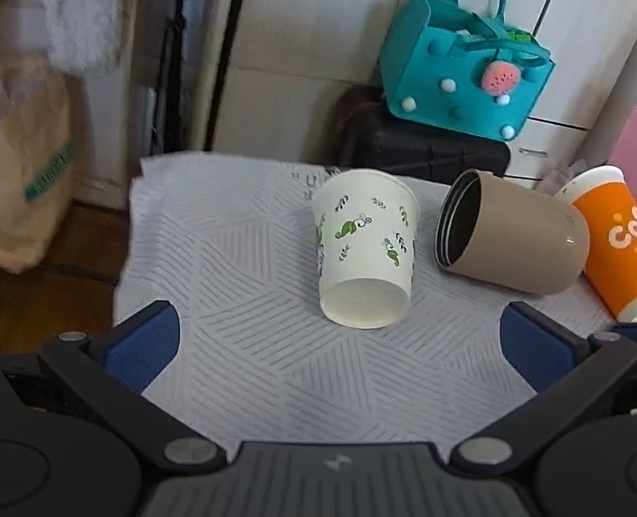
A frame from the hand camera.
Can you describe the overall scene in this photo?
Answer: A black gripper with blue pads reaches toward a surface covered by a white patterned cloth, where a few cups are resting. Behind it are a dark case, a teal bag with decorations and pale cabinet-like panels. A brown bag stands off to the left above a wooden floor.
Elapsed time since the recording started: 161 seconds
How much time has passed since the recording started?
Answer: 161 seconds have passed since the recording started.
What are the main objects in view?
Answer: Cups, a patterned cloth, a teal bag, a dark case, a brown bag and a gripper
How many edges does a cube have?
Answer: Twelve edges
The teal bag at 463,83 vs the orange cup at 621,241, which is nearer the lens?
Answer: The orange cup.
